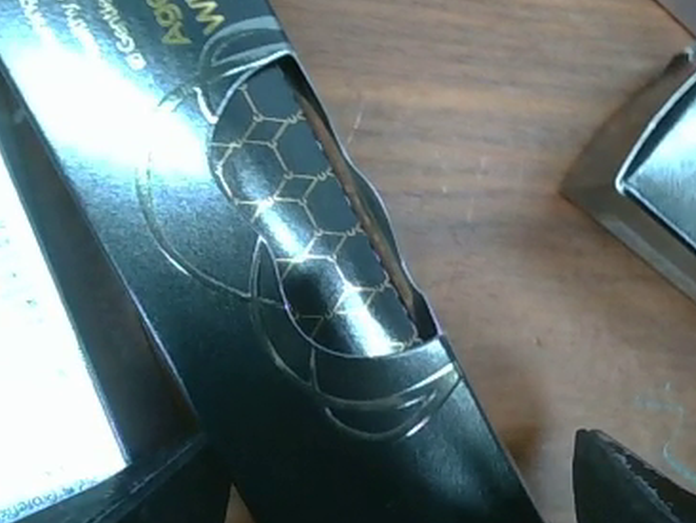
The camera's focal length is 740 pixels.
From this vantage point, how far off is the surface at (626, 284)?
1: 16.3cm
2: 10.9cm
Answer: 1
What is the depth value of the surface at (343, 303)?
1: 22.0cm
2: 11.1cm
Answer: 2
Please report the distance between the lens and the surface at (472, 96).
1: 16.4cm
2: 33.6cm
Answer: 1
